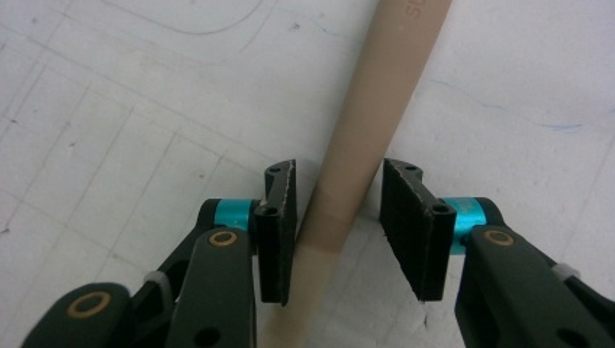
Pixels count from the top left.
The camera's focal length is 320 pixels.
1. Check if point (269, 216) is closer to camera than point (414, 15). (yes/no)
yes
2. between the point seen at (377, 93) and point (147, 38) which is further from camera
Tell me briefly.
I think point (147, 38).
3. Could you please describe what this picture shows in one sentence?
A black robotic gripper with teal accents has its two jaws open on either side of a long, tan-brown, rod-like object lying on a whitish surface marked with faint lines.
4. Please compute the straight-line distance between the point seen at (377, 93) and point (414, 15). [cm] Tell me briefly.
That's roughly 2.8cm.
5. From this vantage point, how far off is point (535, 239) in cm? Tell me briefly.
10.5cm from the camera.
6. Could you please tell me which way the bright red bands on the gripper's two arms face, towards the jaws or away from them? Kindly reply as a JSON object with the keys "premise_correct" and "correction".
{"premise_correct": false, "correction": "The bright bands on the gripper's arms are teal, not red; they sit right beside the jaws."}
